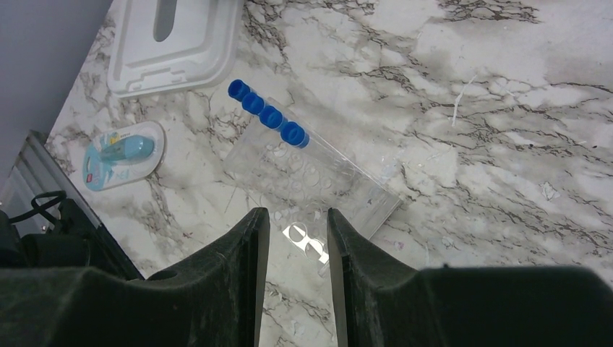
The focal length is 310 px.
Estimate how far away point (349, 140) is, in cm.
26.2
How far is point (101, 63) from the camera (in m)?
0.467
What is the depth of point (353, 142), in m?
0.260
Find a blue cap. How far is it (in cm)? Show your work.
Pixel: (294, 136)
Edge pixels: (283, 127), (307, 143)
Size in the image = √((307 - 283)² + (143 - 127)²) = 29 px
Real size ≈ 1.7 cm
Depth = focal length × real size / size in the image = 310 × 1.7 / 29 = 18.2 cm
